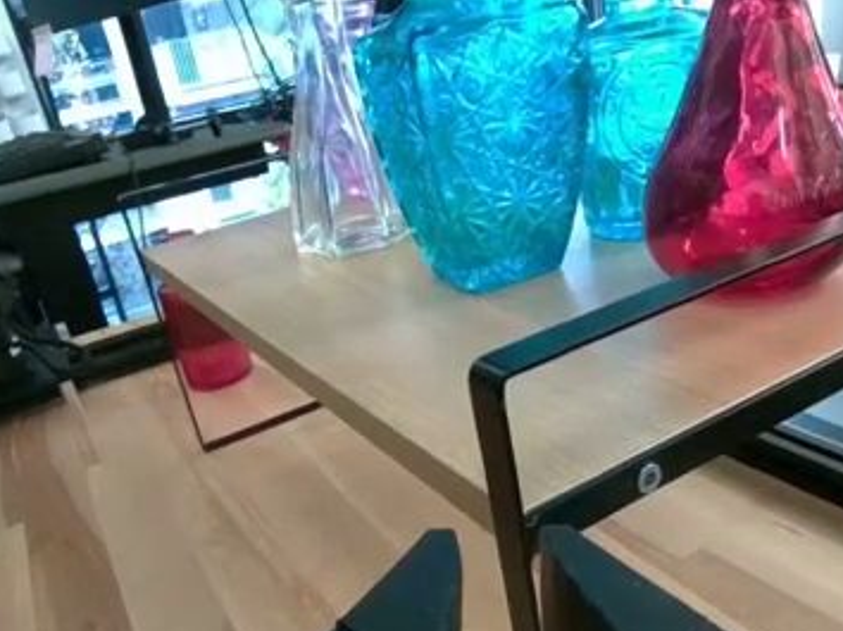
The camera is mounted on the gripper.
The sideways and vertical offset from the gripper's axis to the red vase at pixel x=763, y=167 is 9 cm right and 5 cm up.
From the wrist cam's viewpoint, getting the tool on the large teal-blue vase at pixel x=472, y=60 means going up.
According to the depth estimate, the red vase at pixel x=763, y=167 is 23 cm from the camera.
